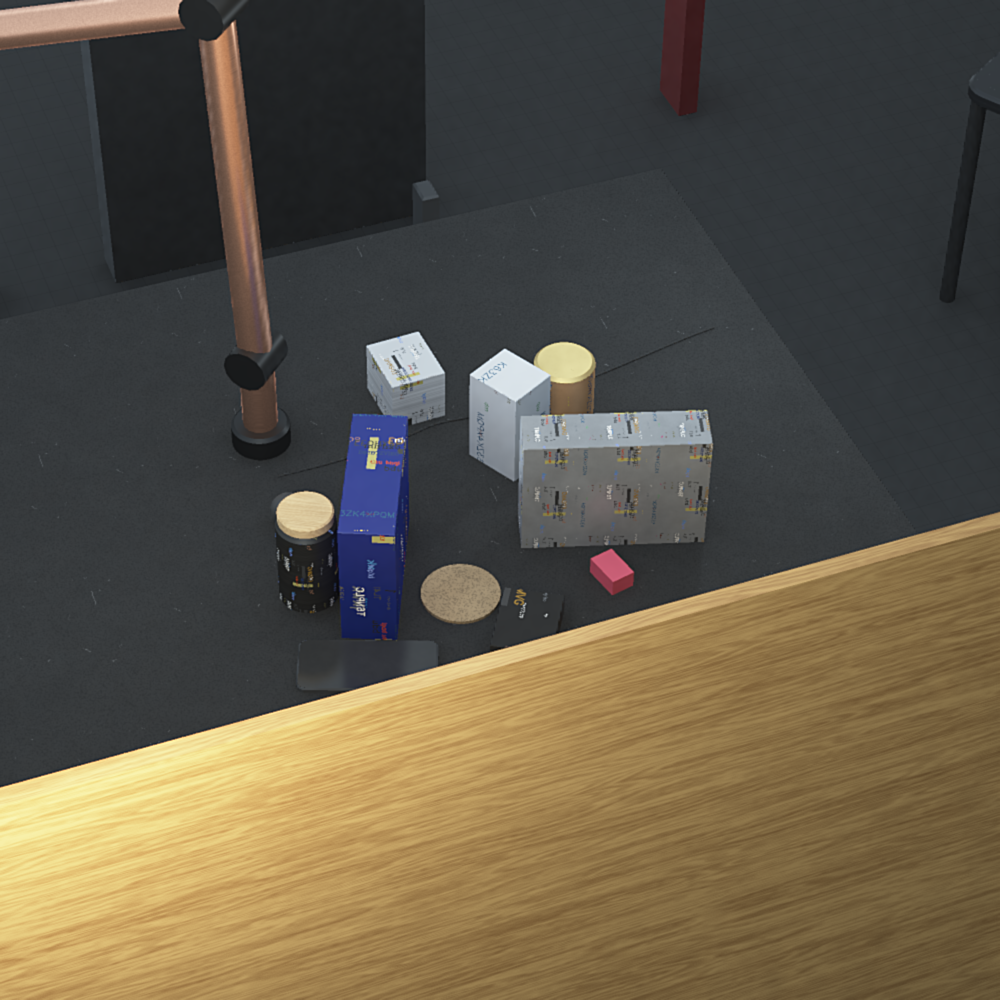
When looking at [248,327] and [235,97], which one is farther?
[248,327]

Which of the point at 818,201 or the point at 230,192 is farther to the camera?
the point at 818,201

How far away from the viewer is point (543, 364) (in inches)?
128.61

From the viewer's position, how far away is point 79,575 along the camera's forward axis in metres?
3.156

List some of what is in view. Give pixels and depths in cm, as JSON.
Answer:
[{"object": "box", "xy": [406, 378], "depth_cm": 330.4}]

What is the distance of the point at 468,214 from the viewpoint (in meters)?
3.652

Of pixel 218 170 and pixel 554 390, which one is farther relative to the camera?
pixel 554 390

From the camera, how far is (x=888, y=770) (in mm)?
2924

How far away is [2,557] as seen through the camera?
10.418ft

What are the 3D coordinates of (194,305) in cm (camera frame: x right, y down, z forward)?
(-39.5, -25.1, 350.9)

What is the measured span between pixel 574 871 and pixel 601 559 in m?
0.454

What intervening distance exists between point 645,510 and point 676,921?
0.491m

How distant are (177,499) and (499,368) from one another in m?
0.416

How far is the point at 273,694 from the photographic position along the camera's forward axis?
3.026 metres

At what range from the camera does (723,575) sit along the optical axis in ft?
10.395

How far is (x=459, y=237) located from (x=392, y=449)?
625mm

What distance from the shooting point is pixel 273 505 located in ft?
10.481

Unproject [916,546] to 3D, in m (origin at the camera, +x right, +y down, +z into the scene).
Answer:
(0.413, 0.046, 2.690)
